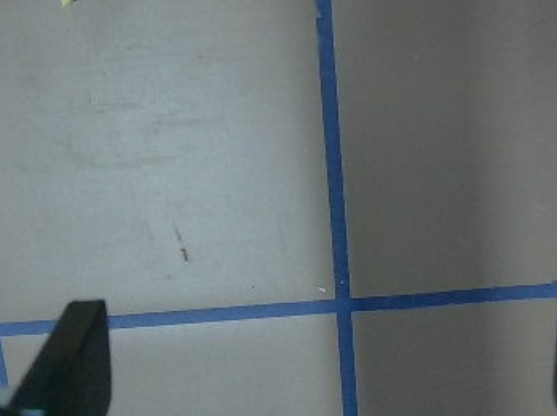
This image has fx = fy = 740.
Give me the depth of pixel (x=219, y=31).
44.6 cm

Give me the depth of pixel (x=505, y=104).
45.5 cm

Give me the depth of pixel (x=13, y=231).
47.8 cm

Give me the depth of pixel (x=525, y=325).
48.7 cm

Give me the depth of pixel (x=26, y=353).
49.8 cm

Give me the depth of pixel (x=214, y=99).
45.6 cm

